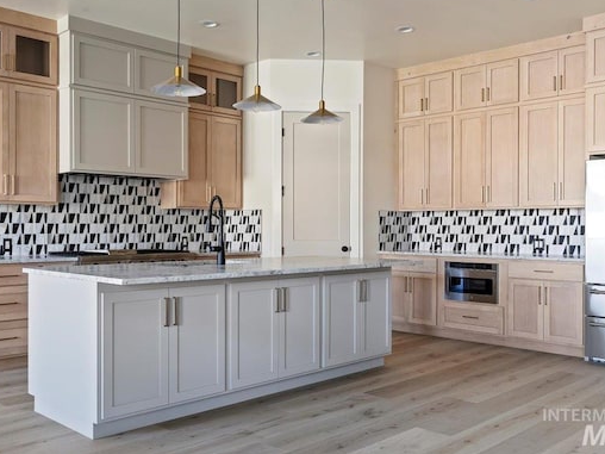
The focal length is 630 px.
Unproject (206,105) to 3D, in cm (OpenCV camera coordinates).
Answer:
(-103, -131, 679)

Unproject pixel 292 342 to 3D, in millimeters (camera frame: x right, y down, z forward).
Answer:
(-67, 769, 4188)

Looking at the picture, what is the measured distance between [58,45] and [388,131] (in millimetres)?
3531

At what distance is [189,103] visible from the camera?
261 inches

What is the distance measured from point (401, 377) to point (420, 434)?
4.19 ft

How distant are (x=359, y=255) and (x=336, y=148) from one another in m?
1.19

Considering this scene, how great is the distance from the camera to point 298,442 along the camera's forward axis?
3276 millimetres

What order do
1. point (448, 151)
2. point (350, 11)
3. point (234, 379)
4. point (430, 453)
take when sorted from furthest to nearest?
1. point (448, 151)
2. point (350, 11)
3. point (234, 379)
4. point (430, 453)

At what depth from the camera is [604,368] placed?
5.01m

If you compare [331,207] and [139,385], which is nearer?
[139,385]

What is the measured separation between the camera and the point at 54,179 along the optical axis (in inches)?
221

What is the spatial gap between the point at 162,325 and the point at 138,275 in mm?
344

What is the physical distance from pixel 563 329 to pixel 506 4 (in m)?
2.81

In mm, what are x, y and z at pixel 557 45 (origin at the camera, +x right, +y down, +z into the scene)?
(2411, -1709, 5911)

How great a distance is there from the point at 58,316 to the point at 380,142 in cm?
439

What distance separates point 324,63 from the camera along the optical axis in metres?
6.79

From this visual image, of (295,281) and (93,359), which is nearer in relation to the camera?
(93,359)

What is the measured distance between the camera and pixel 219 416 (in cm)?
371

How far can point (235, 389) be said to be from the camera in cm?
384

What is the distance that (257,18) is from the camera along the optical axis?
216 inches

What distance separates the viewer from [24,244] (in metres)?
5.69

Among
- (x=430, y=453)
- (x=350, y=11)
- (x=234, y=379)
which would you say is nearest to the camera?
(x=430, y=453)
